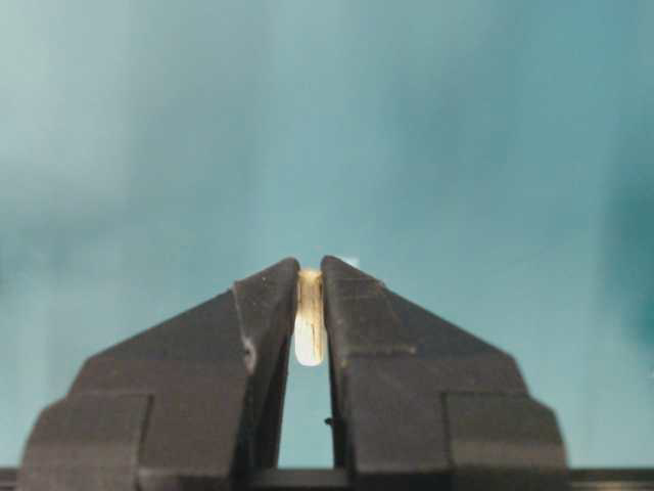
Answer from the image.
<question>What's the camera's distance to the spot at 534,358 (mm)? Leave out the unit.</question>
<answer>257</answer>
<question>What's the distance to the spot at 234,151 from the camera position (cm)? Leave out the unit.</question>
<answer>24.3</answer>
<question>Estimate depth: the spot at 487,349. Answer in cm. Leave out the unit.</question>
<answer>9.2</answer>
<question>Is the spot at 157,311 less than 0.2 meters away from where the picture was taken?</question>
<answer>no</answer>
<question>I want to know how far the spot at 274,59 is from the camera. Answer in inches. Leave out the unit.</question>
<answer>9.3</answer>
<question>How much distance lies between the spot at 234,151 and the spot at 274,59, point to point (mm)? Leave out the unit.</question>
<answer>36</answer>
